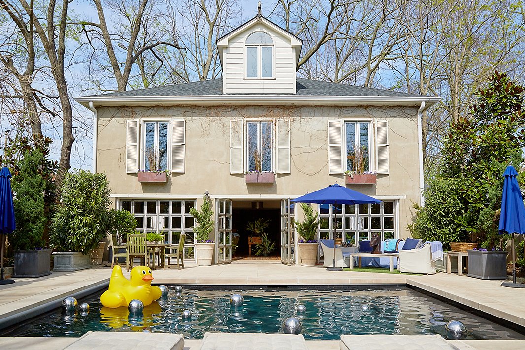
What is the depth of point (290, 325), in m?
5.05
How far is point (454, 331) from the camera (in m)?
5.01
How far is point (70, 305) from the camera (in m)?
6.39
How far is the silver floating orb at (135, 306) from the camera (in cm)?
639.1
